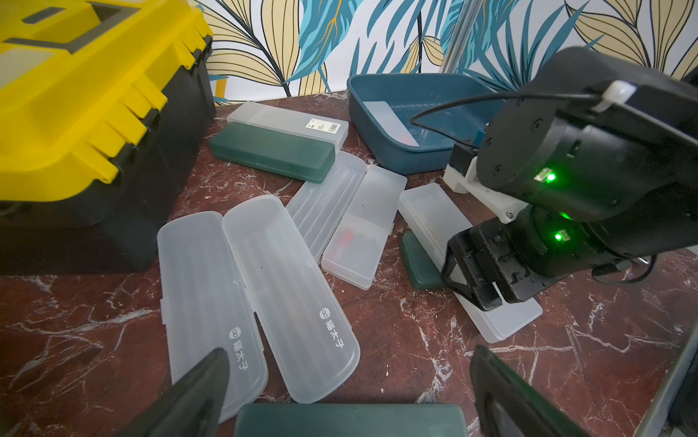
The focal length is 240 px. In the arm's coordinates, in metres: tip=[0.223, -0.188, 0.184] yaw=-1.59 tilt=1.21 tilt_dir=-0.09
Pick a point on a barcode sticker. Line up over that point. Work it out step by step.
Barcode sticker: pixel (318, 125)
Spot straight below the gripper: (316, 407)
Offset right in the picture ~ -0.030 m
Offset up in the picture ~ 0.380 m
Picture right, in the arm's axes = (cos(yaw), sin(yaw)) = (cos(-1.59), sin(-1.59)) = (-0.019, -1.000)
Picture up, in the arm's axes = (-sin(yaw), cos(yaw)) = (1.000, -0.019)
Move = offset right * picture right + offset up * picture up = -0.030 * (-0.019, -1.000) + 0.380 * (1.000, -0.019) = (0.381, 0.023) m
Goal = tip + move = (0.223, -0.188) + (0.381, 0.023) = (0.604, -0.165) m
Length of the move = sqrt(0.381**2 + 0.023**2) = 0.382 m
Lined up before moving (within 0.02 m)? 0.382 >= 0.02, so no
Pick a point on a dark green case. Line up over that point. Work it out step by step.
Dark green case: pixel (289, 155)
Spot straight below the gripper: (316, 407)
Offset right in the picture ~ -0.068 m
Offset up in the picture ~ 0.290 m
Picture right, in the arm's axes = (cos(yaw), sin(yaw)) = (cos(-1.59), sin(-1.59)) = (-0.019, -1.000)
Picture up, in the arm's axes = (-sin(yaw), cos(yaw)) = (1.000, -0.019)
Move = offset right * picture right + offset up * picture up = -0.068 * (-0.019, -1.000) + 0.290 * (1.000, -0.019) = (0.291, 0.062) m
Goal = tip + move = (0.223, -0.188) + (0.291, 0.062) = (0.514, -0.126) m
Length of the move = sqrt(0.291**2 + 0.062**2) = 0.298 m
Lined up before moving (within 0.02 m)? 0.298 >= 0.02, so no
